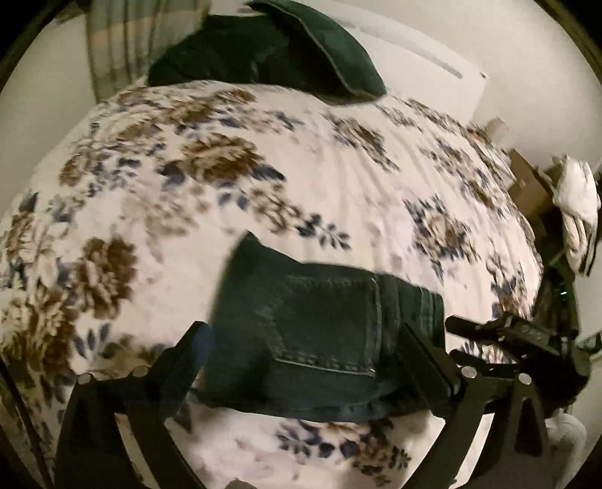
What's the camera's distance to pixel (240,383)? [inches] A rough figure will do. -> 8
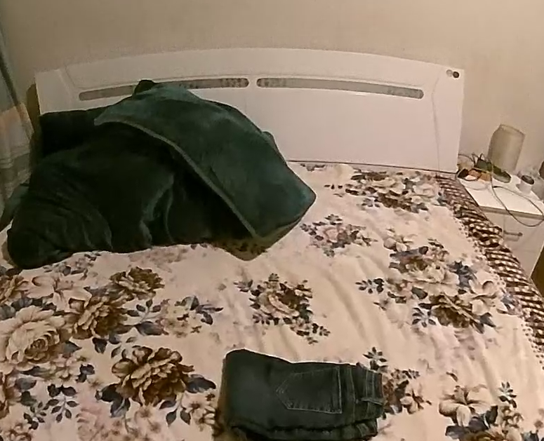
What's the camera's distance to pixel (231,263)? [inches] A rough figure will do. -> 44
